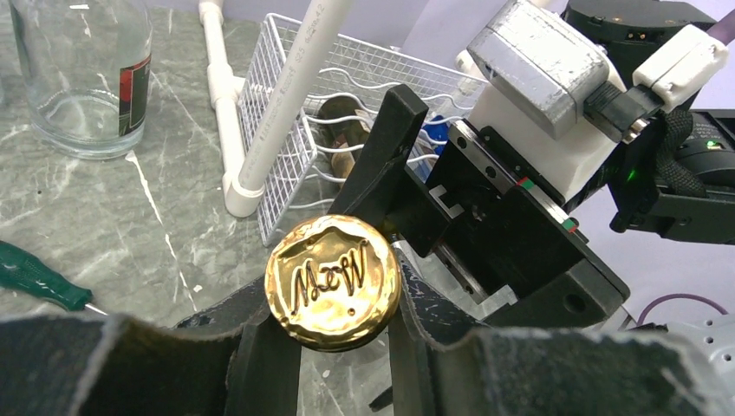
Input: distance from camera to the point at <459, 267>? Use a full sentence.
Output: From the lens, the point at <459, 267> is about 0.225 m away.
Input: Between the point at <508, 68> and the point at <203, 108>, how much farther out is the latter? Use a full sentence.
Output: From the viewpoint, the point at <203, 108> is farther than the point at <508, 68> by approximately 0.351 m.
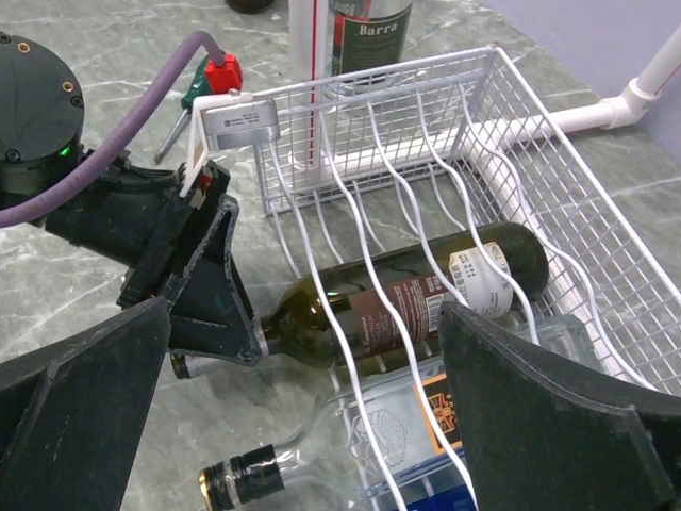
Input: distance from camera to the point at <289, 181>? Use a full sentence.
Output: From the lens, the point at <289, 181> is about 0.456 m away.
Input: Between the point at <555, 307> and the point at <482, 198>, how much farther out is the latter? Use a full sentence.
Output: From the viewpoint, the point at <482, 198> is farther than the point at <555, 307> by approximately 0.072 m.
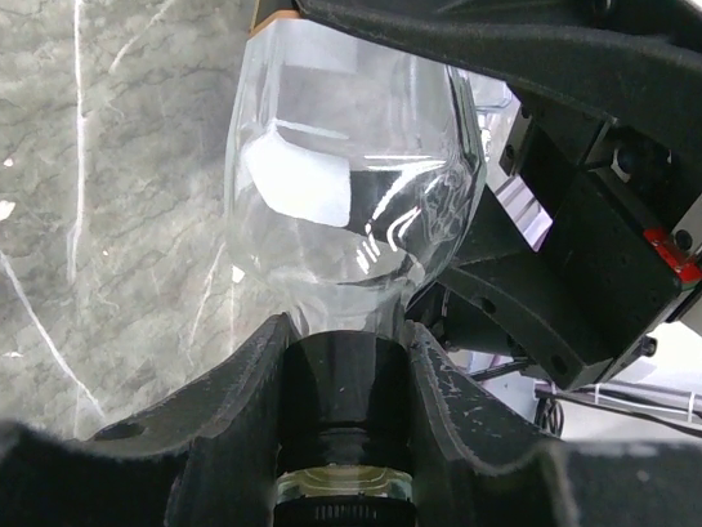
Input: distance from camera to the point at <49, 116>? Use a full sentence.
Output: From the lens, the point at <49, 116> is about 0.189 m away.
